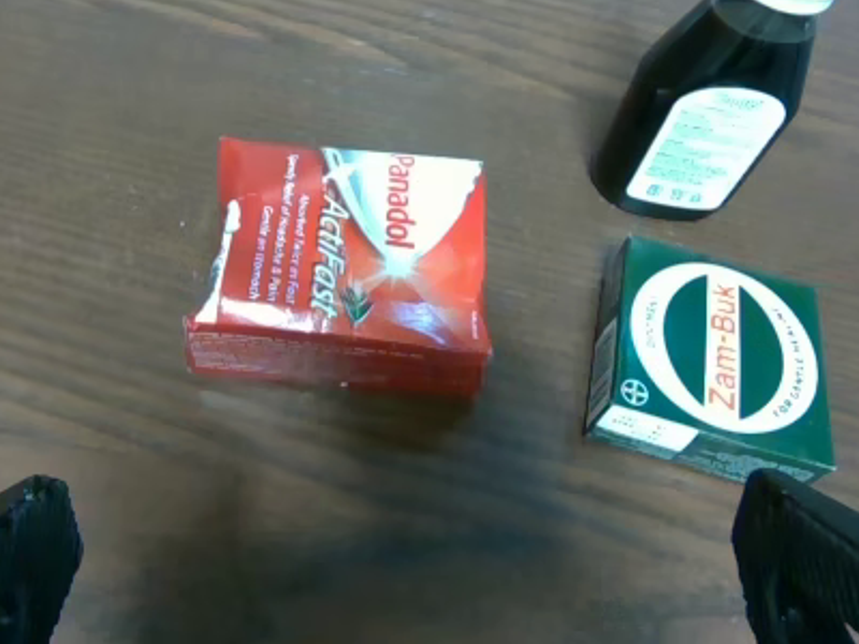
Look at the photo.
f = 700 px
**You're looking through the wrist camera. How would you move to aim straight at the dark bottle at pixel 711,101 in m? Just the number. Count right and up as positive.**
(0.099, 0.023)

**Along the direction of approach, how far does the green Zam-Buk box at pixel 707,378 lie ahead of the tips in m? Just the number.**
0.092

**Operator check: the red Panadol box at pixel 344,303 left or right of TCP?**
left

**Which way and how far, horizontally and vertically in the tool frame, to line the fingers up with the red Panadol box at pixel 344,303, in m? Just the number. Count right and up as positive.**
(-0.012, -0.022)

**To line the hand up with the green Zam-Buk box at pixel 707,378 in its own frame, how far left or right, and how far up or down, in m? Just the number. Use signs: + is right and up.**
(0.091, -0.044)

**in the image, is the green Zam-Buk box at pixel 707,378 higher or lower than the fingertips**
higher

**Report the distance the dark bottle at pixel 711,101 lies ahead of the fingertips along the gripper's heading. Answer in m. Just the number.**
0.143

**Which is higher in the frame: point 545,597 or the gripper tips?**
the gripper tips

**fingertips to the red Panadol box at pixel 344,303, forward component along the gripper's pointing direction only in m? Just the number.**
0.097

